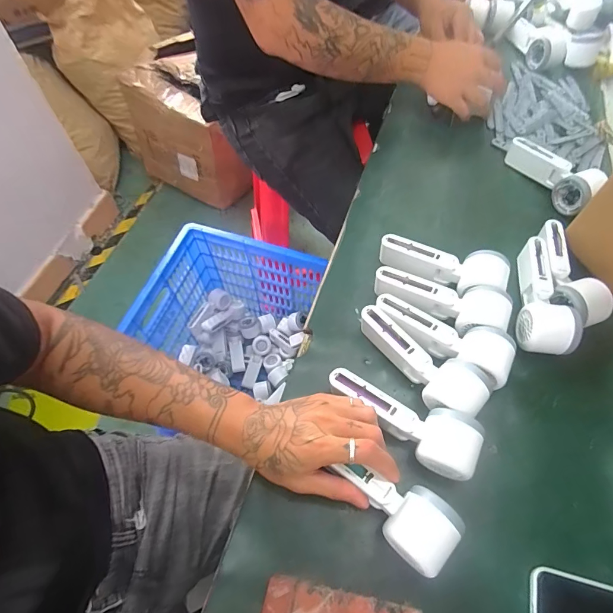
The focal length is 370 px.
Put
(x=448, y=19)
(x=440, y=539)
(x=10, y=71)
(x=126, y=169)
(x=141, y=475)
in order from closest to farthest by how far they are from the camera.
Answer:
(x=440, y=539) < (x=141, y=475) < (x=448, y=19) < (x=10, y=71) < (x=126, y=169)

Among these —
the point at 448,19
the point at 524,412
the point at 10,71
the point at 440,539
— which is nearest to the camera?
the point at 440,539

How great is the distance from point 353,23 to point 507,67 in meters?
0.447

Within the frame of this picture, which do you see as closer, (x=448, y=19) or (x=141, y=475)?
(x=141, y=475)

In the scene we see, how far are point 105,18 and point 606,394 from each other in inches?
71.50

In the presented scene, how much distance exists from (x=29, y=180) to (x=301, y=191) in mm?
968

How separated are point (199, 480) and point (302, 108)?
2.351 feet

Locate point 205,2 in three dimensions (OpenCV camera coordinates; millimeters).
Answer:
(-172, -528, 707)

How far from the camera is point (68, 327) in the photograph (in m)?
0.375

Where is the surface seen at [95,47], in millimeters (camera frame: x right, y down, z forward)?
(-697, -860, 1375)

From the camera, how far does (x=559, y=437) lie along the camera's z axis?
0.387 m

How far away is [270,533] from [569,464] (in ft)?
1.069

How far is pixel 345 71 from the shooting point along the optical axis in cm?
61.1

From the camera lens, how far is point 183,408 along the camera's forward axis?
0.363 meters

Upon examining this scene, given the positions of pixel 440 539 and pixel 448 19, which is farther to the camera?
pixel 448 19

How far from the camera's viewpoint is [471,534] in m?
0.342

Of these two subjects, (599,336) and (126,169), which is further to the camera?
(126,169)

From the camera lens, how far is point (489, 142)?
0.667 m

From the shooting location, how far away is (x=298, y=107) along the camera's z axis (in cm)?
79.0

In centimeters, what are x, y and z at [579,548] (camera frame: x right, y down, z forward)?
(26.6, 23.6, 32.4)

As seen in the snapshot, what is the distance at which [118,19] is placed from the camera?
1426 mm

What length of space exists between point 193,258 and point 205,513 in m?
0.702

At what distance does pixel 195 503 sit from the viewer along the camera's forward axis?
49.5 cm
